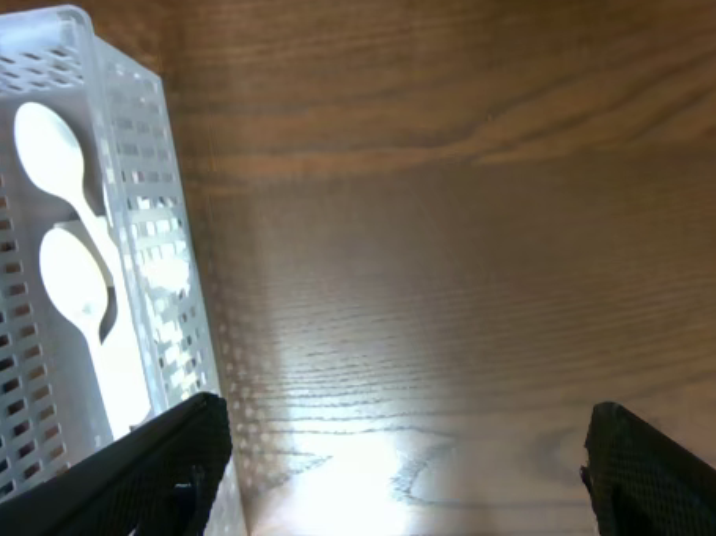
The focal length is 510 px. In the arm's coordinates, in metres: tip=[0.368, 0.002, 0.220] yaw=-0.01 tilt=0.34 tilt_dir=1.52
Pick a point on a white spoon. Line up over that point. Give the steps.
White spoon: pixel (71, 274)
Where the gripper would land: (400, 271)
Gap right in the image ≈ -0.202 m
Gap up in the image ≈ -0.002 m
Image right, in the arm's axes = (cos(yaw), sin(yaw)) = (cos(-0.01), sin(-0.01)) = (1.000, -0.010)
Image up, in the arm's axes = (-sin(yaw), cos(yaw)) = (0.010, 1.000)
Move = gap right × image right + gap up × image up = -0.202 × (1.000, -0.010) + (-0.002) × (0.010, 1.000) = (-0.202, 0.000) m
New position = tip + move = (0.368, 0.002) + (-0.202, 0.000) = (0.166, 0.002) m
Distance to move = √((-0.202)² + 0.000²) = 0.202 m
Lined up already (within 0.02 m)? 0.202 ≥ 0.02, so no
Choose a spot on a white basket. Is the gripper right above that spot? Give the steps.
White basket: pixel (2, 385)
Where the gripper would land: (400, 271)
Gap right in the image ≈ -0.229 m
Gap up in the image ≈ -0.064 m
Image right, in the arm's axes = (cos(yaw), sin(yaw)) = (cos(-0.01), sin(-0.01)) = (1.000, -0.010)
Image up, in the arm's axes = (-sin(yaw), cos(yaw)) = (0.010, 1.000)
Move = gap right × image right + gap up × image up = -0.229 × (1.000, -0.010) + (-0.064) × (0.010, 1.000) = (-0.230, -0.062) m
New position = tip + move = (0.368, 0.002) + (-0.230, -0.062) = (0.138, -0.060) m
Distance to move = √((-0.230)² + (-0.062)²) = 0.238 m
Lined up (within 0.02 m)? 0.238 ≥ 0.02, so no
